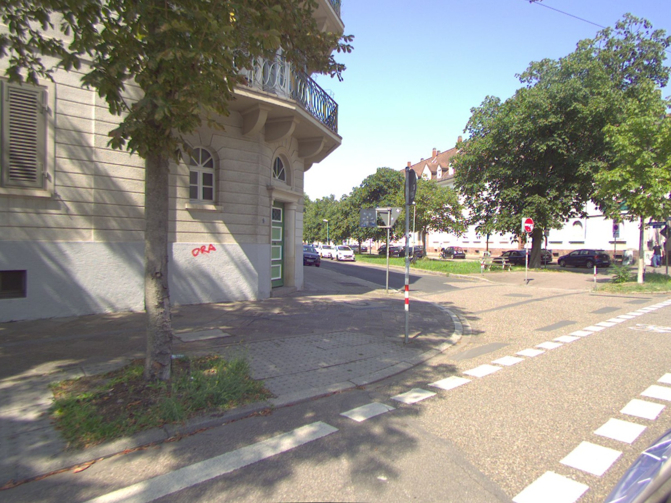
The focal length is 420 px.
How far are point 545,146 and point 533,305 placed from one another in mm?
13952

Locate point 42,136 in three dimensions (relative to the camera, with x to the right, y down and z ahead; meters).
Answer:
(-4.94, -1.87, 6.83)

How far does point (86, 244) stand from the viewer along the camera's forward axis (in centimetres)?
731

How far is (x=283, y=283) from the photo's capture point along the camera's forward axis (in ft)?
38.5

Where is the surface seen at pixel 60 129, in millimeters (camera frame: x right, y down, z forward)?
(-4771, -2036, 7027)

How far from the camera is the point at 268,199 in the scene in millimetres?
10382

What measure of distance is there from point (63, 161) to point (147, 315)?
2.98 meters

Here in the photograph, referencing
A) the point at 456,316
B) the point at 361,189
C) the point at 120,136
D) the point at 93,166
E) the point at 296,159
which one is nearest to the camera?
the point at 120,136

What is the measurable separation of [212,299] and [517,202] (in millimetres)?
22055

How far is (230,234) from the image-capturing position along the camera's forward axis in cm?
950

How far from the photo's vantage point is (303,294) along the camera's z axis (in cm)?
1137

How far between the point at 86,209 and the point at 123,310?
190cm

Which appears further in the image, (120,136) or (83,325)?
(83,325)

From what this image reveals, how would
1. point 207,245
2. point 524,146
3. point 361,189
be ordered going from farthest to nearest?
point 361,189 > point 524,146 > point 207,245

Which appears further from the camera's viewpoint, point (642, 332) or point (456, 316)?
point (456, 316)

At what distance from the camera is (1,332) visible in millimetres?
5964

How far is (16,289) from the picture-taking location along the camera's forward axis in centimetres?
679

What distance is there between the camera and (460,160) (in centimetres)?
2718

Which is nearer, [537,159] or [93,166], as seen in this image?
[93,166]

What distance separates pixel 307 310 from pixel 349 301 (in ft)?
5.82

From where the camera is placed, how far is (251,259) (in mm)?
9855

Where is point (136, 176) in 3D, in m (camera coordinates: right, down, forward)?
(-3.83, -1.39, 7.86)

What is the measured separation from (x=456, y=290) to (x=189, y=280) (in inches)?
376
